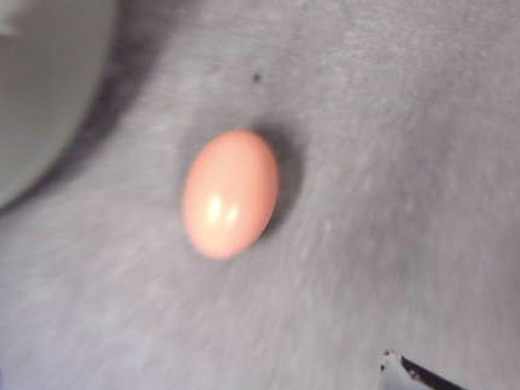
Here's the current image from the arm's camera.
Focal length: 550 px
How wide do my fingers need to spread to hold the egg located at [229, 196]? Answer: 4.3 cm
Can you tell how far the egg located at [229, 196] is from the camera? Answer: 24.7 cm
